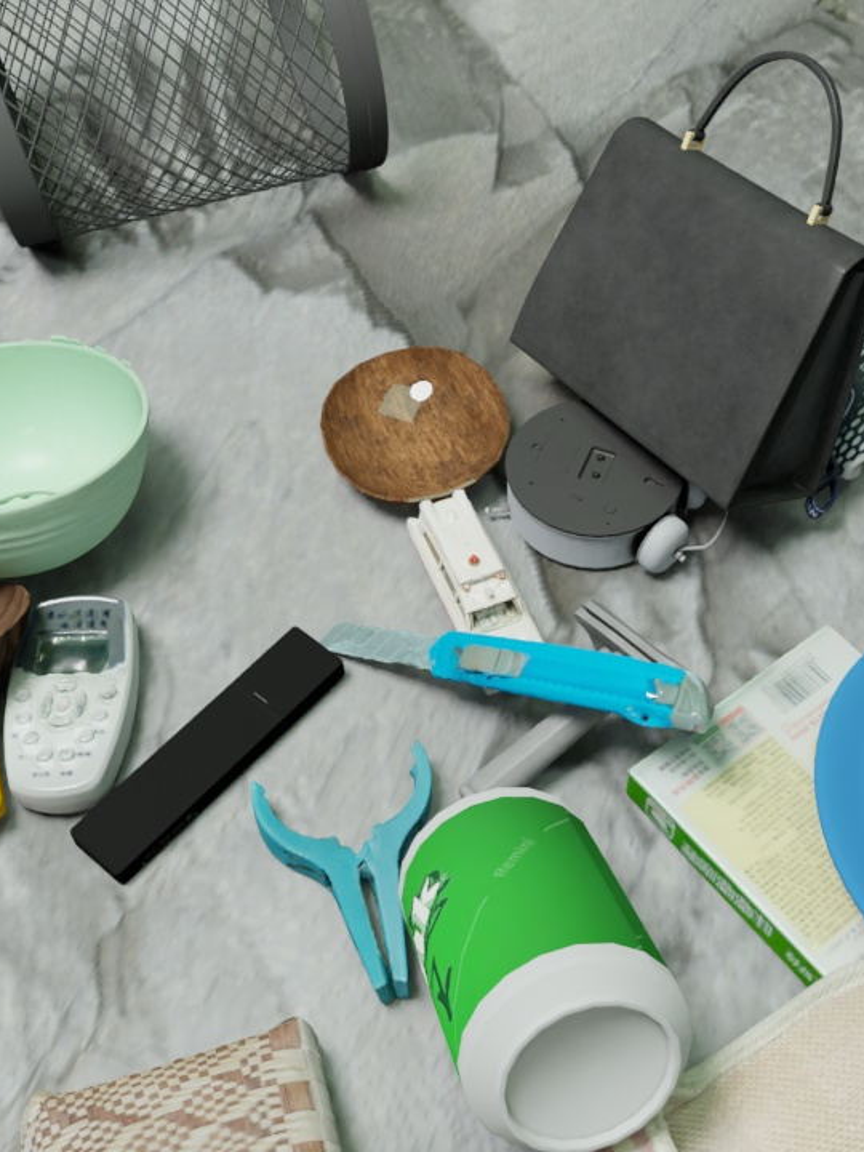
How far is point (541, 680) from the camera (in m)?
0.68
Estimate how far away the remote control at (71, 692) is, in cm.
71.1
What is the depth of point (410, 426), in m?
0.80
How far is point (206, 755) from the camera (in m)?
0.70
